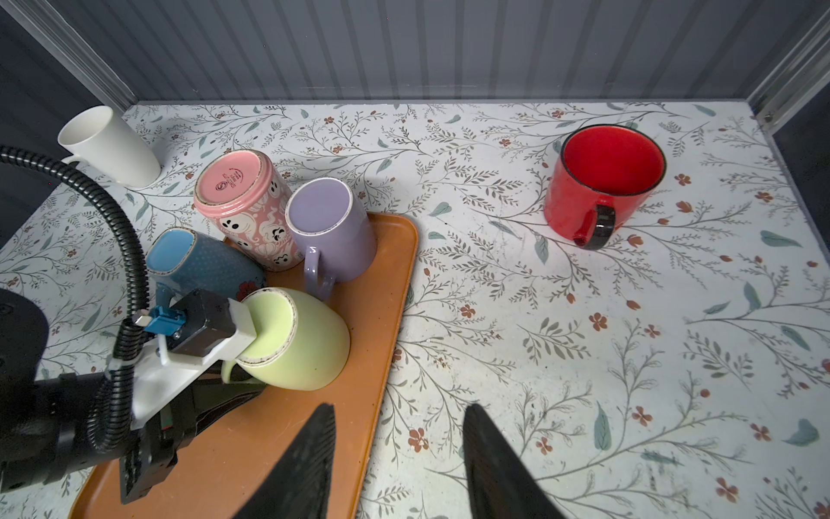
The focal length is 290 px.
Query: From the fingertips, how would one move along the gripper's axes to arrive at the orange tray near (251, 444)? Use metres. Digits only. Positive means right and down and forward.
Result: [-0.143, 0.197, 0.115]
Query: Range to the blue mug near (202, 265)? Use metres. Digits only.
Result: 0.286
Query: How far apart sideways are the gripper tips and the pale yellow-green mug near (309, 346), and in what direction? Use metres. Digits only. Count right as positive.
Result: -0.073
Query: Please say whether the pink mug near (244, 211) lies to the right of the robot's hand.
Result: No
Query: Compute the lateral displacement of the purple mug near (332, 225) from the center of the fingertips. Use metres. Digits only. Use signs: + is right.
Result: -0.064
Query: What distance is the pale yellow-green mug near (309, 346) from the camera at? Use metres. Digits only.
Result: 0.242
